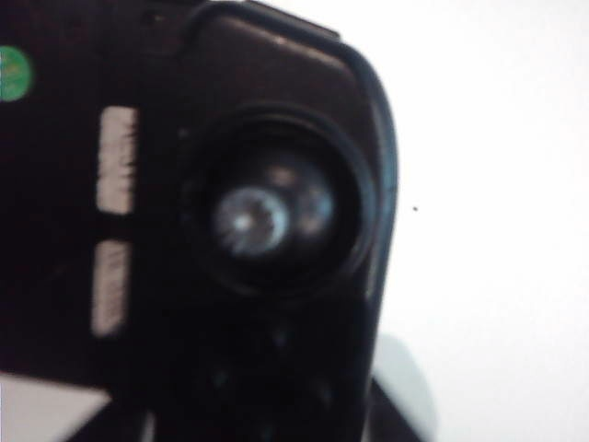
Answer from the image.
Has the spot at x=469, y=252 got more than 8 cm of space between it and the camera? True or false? true
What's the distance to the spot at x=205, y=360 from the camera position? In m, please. 0.079 m
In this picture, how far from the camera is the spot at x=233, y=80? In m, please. 0.073 m
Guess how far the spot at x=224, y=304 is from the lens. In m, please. 0.077 m
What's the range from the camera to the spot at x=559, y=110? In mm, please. 99 mm
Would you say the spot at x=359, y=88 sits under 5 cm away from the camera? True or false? false
